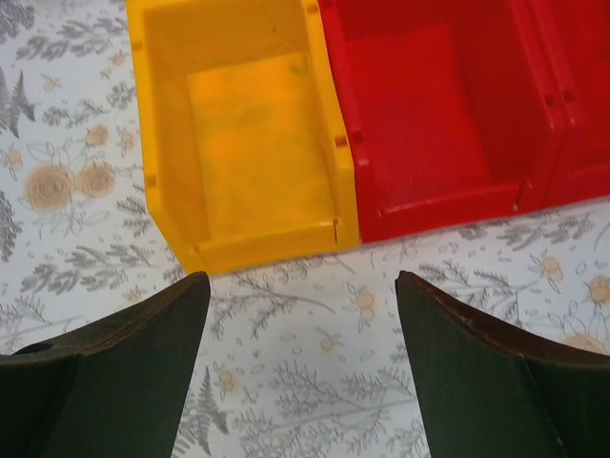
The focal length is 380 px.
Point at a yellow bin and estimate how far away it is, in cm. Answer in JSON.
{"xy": [249, 166], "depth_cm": 29.5}
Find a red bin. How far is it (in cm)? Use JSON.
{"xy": [454, 116], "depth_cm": 29.2}
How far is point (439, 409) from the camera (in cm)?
10.3
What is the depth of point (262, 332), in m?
0.278
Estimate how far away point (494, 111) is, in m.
0.260
